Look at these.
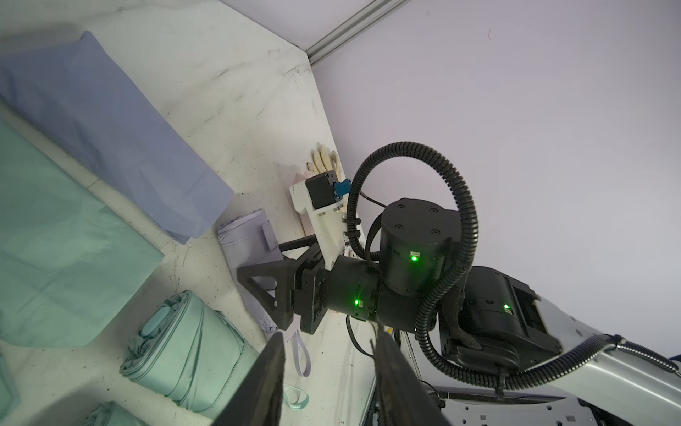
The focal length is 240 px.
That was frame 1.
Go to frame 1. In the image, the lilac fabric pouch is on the left.
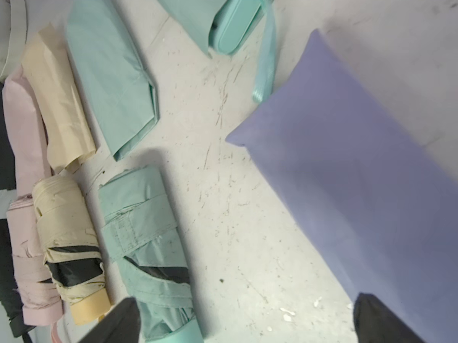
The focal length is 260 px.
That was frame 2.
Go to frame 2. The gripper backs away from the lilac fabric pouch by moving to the left.
